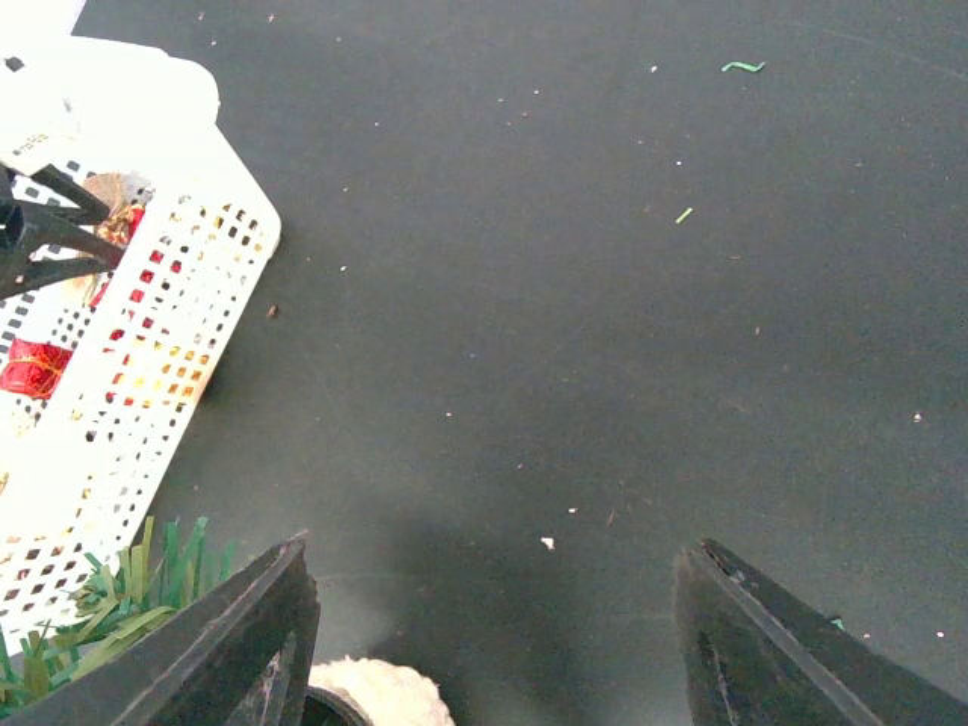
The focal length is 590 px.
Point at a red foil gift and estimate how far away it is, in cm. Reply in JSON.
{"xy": [35, 366], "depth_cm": 36.9}
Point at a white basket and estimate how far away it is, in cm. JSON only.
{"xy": [85, 454], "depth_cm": 28.3}
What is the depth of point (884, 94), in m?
0.256
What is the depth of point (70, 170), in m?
0.428
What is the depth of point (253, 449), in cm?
34.3
